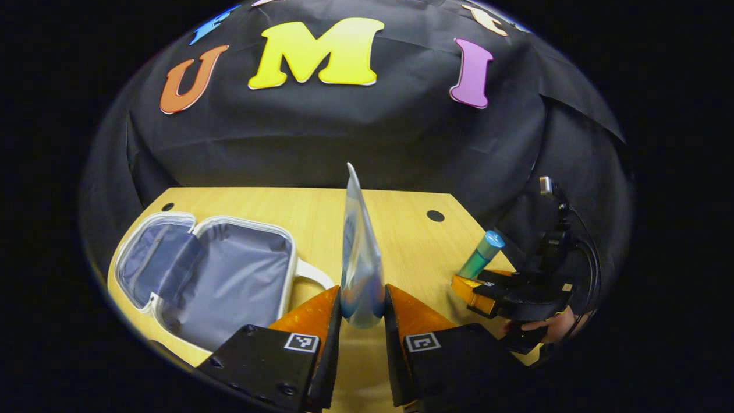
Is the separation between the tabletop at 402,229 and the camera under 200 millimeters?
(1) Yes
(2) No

2

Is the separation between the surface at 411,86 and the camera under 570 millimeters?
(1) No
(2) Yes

2

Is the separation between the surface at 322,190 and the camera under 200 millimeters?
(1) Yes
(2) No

2

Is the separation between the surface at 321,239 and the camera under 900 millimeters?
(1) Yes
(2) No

1

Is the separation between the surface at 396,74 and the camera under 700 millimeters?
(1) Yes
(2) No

1

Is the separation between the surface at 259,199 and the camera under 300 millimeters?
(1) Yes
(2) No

2

